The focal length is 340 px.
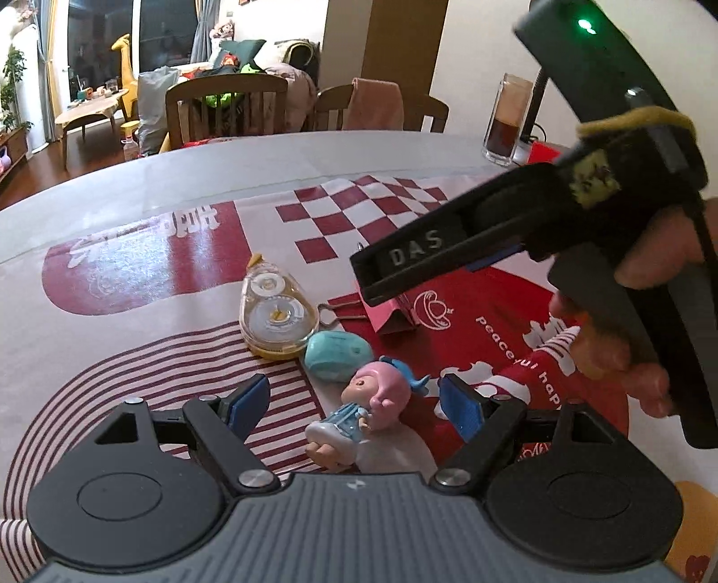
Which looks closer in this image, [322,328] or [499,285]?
[322,328]

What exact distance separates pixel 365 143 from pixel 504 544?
550 millimetres

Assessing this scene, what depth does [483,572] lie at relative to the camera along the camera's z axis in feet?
0.116

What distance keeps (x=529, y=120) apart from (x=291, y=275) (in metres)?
0.662

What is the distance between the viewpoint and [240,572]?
0.117 ft

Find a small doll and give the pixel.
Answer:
(364,413)

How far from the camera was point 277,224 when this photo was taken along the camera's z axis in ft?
0.992

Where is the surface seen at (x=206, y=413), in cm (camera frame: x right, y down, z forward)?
(-4.3, 3.3, 8.6)

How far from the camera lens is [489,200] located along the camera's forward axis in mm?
98

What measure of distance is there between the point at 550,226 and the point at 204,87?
4.016 ft

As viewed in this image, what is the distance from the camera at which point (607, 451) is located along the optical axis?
0.056 meters

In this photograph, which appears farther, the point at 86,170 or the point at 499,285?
the point at 86,170

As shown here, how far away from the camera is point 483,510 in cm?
5.0

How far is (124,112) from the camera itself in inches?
105.27

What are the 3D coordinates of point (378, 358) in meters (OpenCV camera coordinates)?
(0.013, 0.035, 0.192)

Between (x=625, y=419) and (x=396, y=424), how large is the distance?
18.7 centimetres

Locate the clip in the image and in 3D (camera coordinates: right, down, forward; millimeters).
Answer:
(395, 319), at (25, 13, 213)

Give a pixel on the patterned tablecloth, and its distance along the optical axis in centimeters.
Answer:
(157,278), 23.1 centimeters

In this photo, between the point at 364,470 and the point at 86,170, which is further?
the point at 86,170

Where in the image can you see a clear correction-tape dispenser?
[276,314]

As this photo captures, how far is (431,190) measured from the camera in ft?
1.310
